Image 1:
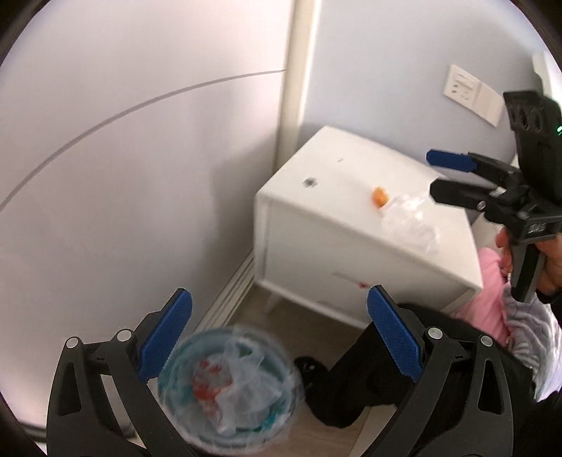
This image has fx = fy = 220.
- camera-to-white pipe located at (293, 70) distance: 16 inches
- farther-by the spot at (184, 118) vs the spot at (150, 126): 2 inches
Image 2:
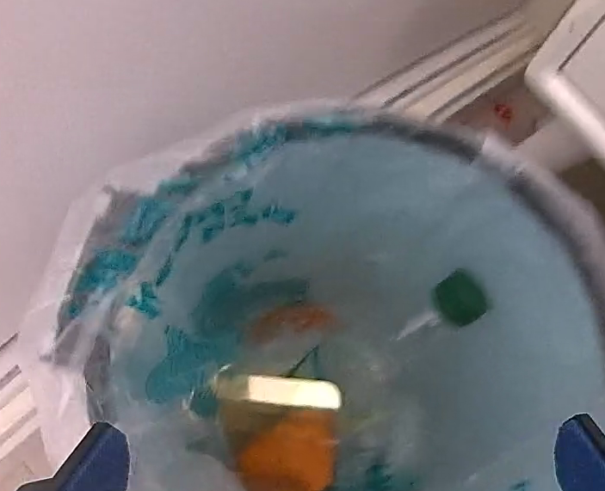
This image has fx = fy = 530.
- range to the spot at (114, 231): 8 inches
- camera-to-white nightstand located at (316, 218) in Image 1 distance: 12 inches
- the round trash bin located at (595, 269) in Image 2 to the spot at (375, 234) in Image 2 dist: 5 inches
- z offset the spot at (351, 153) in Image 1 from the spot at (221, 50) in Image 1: 7 inches
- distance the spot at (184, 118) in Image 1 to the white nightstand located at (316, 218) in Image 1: 9 inches
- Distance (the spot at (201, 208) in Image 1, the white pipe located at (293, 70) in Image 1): 15 inches
